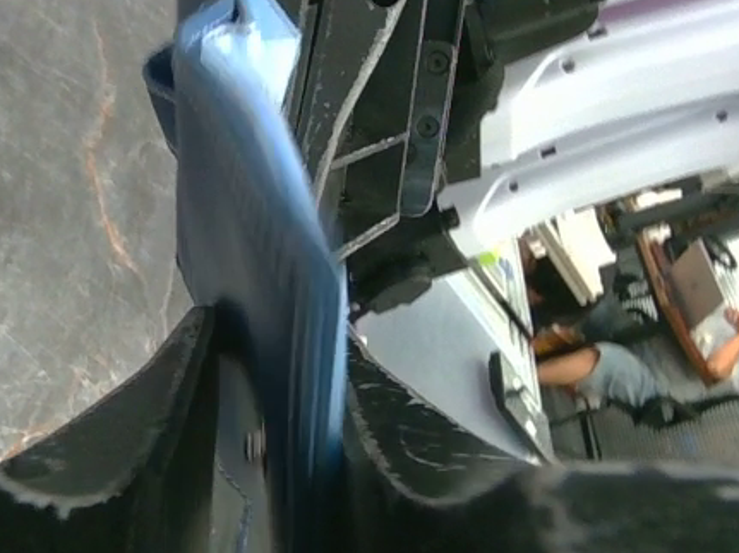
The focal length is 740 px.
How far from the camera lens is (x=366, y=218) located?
0.670 feet

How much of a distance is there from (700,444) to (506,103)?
4.06 m

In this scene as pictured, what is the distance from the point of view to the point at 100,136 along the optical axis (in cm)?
42.6

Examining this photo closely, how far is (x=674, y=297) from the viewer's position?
3.42 m

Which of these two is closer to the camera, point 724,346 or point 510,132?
point 510,132

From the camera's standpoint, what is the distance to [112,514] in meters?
0.07

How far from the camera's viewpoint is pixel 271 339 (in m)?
0.11

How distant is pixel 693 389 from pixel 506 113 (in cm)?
356.1

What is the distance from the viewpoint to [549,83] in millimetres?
337

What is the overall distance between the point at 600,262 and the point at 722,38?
1.25m

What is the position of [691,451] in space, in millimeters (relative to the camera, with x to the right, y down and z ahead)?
(1582, 861, 3977)

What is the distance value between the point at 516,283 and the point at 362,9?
40.18 inches

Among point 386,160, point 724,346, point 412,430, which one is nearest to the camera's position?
point 412,430

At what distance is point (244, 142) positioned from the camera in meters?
0.11

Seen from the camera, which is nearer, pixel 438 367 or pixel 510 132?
pixel 510 132

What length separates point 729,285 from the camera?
153.99 inches

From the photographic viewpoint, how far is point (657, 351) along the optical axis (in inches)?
138.17

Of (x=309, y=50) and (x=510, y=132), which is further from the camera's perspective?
(x=510, y=132)

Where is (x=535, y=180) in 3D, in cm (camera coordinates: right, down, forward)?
(9.1, -5.4, 42.4)

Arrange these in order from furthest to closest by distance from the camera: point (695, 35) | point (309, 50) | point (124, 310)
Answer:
point (124, 310)
point (695, 35)
point (309, 50)

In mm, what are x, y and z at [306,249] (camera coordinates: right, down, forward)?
(-9, -4, 102)

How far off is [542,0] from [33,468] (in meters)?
0.25

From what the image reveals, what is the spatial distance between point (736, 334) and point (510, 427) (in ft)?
9.37
